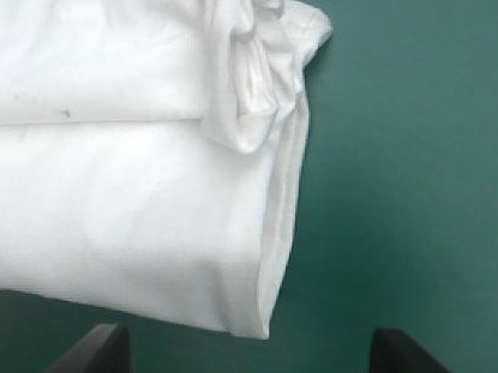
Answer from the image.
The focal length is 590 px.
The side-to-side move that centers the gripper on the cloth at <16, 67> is 77mm left.
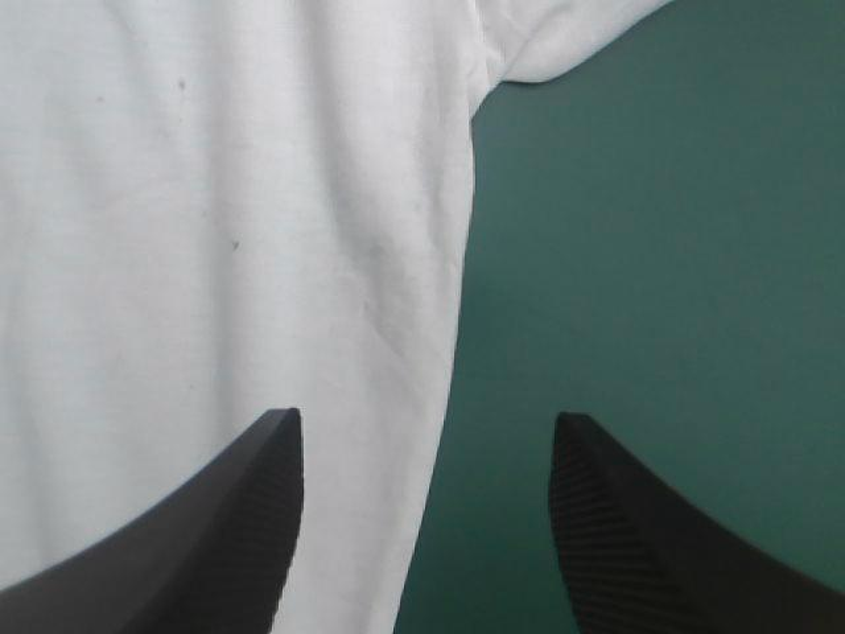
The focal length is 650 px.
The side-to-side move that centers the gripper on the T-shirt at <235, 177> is 63mm left.
